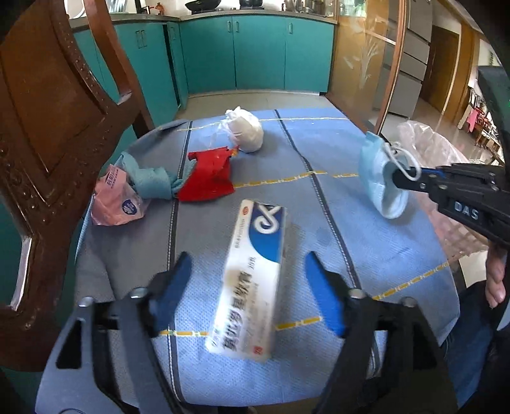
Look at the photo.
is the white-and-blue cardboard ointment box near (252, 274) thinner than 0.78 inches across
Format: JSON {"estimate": false}
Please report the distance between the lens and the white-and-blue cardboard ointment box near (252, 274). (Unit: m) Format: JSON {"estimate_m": 0.139}
